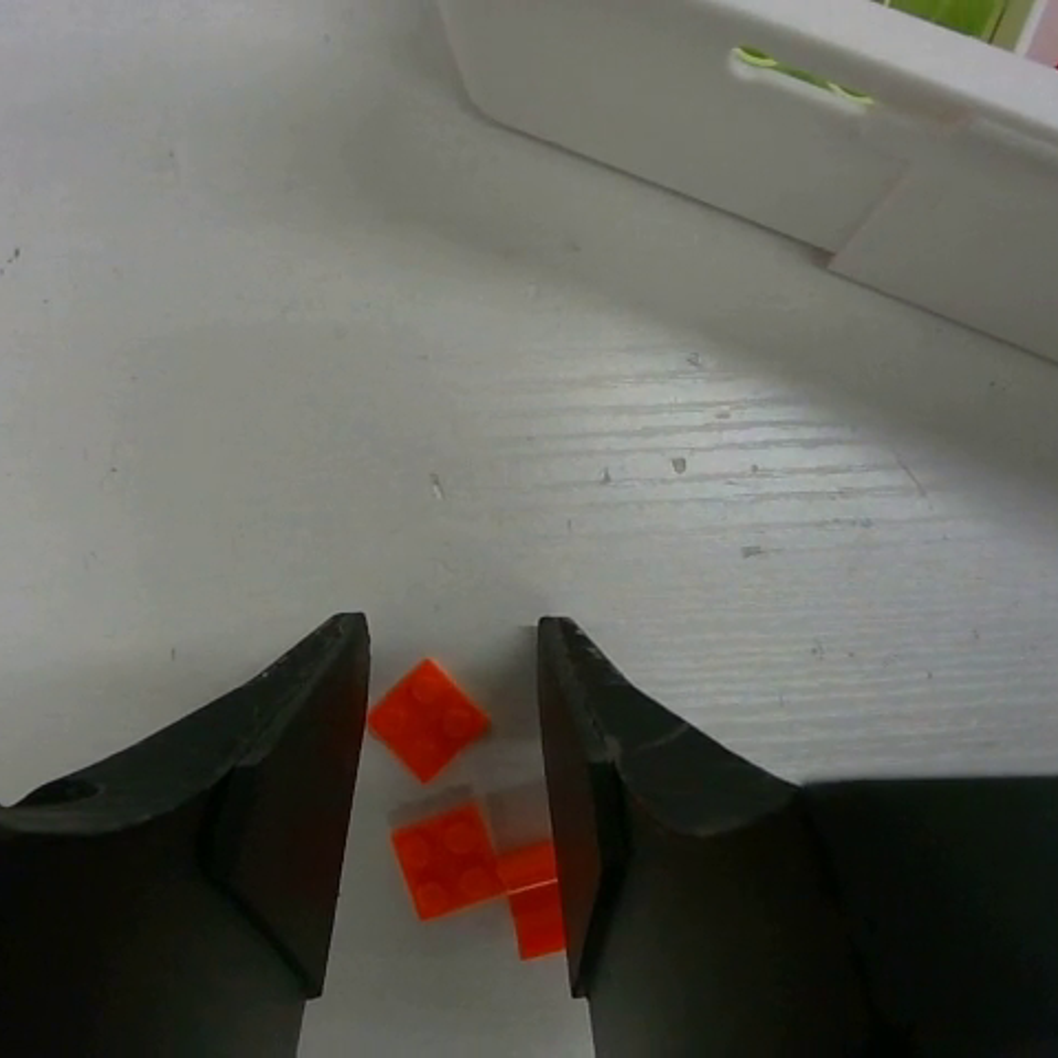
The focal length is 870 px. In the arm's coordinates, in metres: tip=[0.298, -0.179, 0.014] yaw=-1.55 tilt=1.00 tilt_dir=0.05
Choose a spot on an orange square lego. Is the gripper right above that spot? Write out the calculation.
Orange square lego: at (426, 717)
Going straight down, the gripper lands at: (466, 635)
Gap right in the picture ≈ -0.007 m
Gap up in the picture ≈ -0.015 m
Picture right, in the arm's axes = (cos(yaw), sin(yaw)) = (cos(-1.55), sin(-1.55)) = (0.021, -1.000)
Picture up, in the arm's axes = (-sin(yaw), cos(yaw)) = (1.000, 0.021)
Move = gap right × picture right + gap up × picture up = -0.007 × (0.021, -1.000) + (-0.015) × (1.000, 0.021) = (-0.015, 0.007) m
Goal = tip + move = (0.298, -0.179) + (-0.015, 0.007) = (0.283, -0.172) m
Length of the move = √((-0.015)² + 0.007²) = 0.017 m
Lined up (within 0.02 m)? 0.017 < 0.02, so yes
